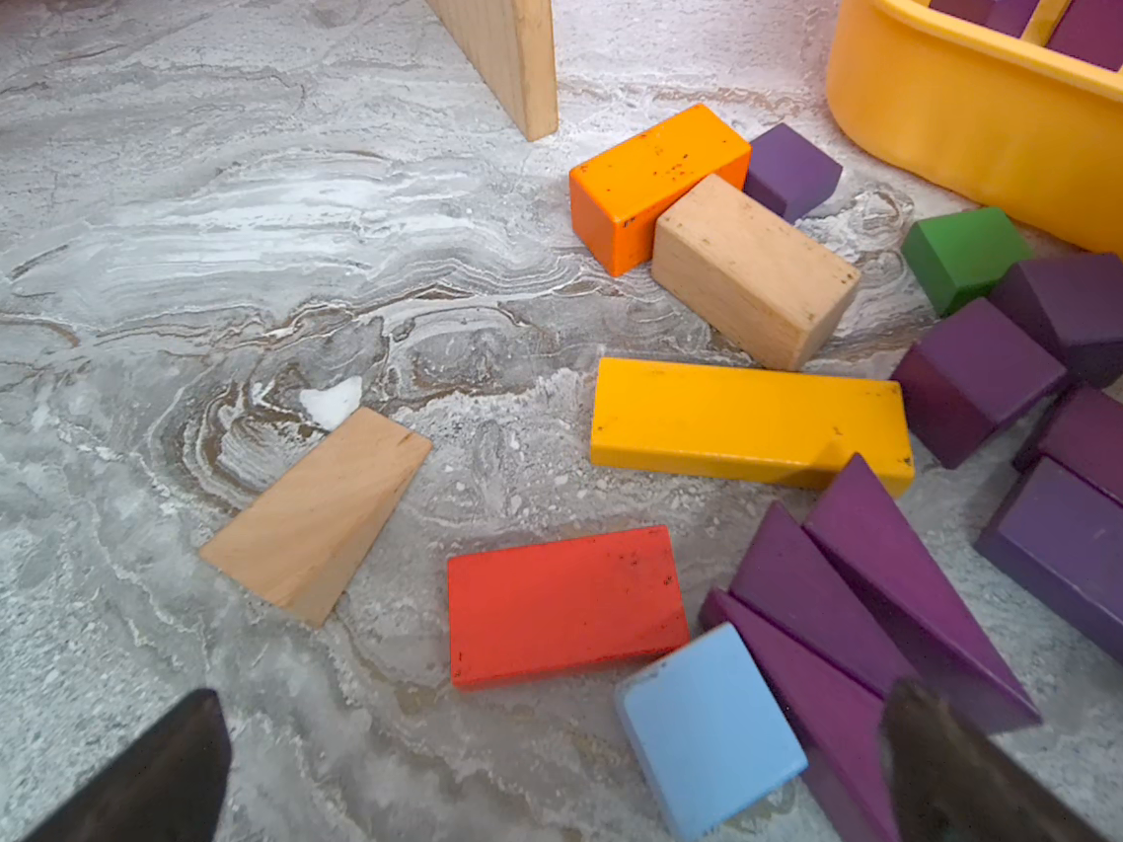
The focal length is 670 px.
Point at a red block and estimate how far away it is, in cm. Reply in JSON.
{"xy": [564, 602], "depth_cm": 17.1}
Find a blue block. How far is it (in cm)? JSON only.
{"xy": [708, 730], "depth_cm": 14.1}
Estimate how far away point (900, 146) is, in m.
0.25
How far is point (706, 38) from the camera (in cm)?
31.5
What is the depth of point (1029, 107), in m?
0.21
